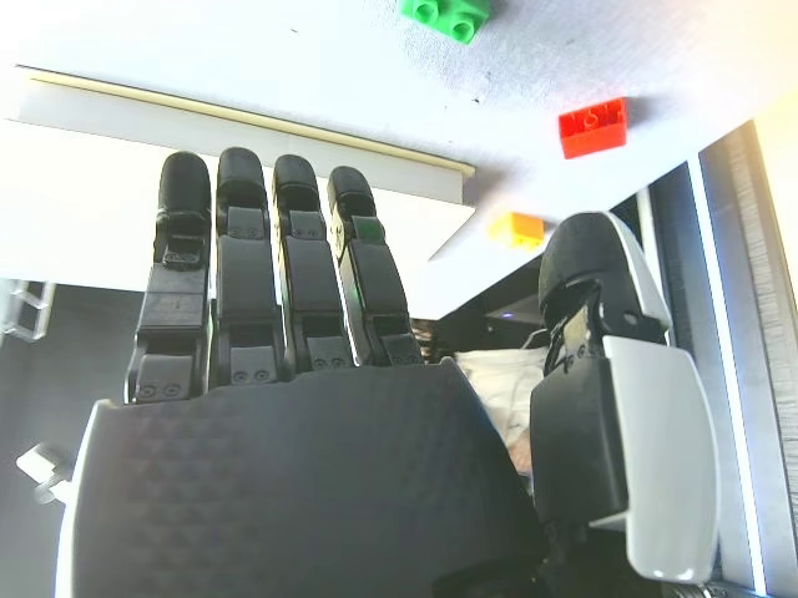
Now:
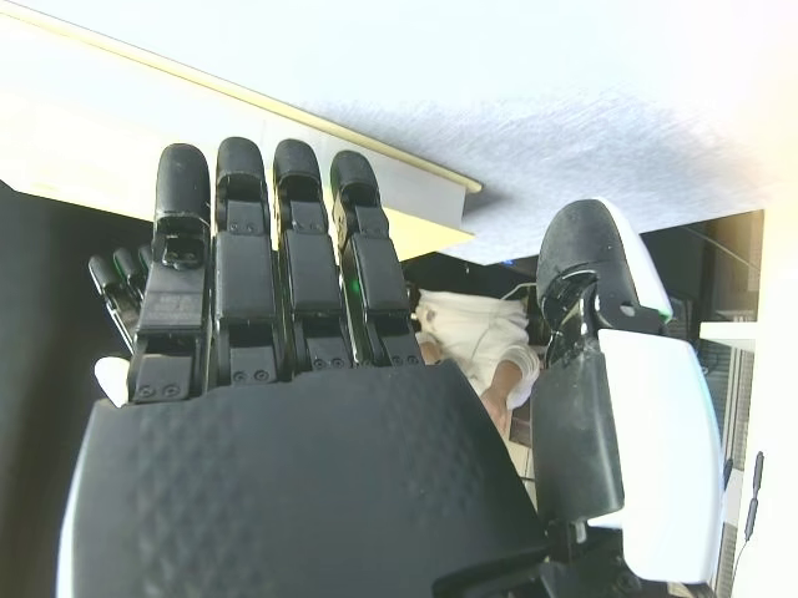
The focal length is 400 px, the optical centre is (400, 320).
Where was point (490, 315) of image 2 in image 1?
[519, 365]
